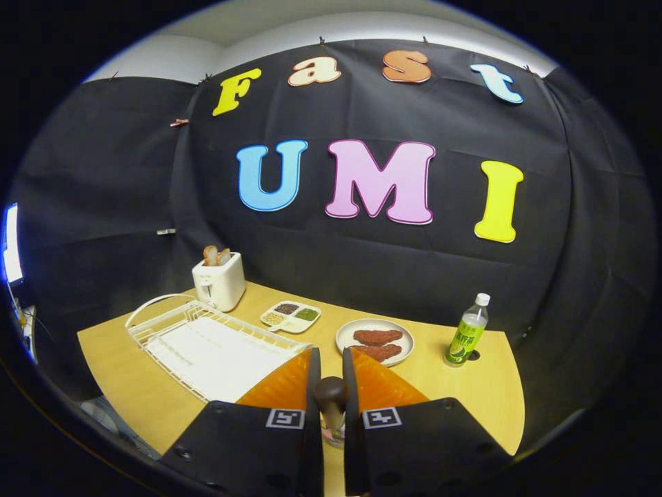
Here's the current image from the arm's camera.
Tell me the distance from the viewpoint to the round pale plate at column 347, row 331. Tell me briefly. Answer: About 563 millimetres from the camera.
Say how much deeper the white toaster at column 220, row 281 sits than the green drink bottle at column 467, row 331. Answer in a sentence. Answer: The white toaster at column 220, row 281 is farther by 220 millimetres.
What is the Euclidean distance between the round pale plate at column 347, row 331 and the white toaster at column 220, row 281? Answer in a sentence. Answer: I get 396 millimetres.
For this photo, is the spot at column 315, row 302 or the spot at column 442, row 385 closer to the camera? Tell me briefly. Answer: The spot at column 442, row 385, I think.
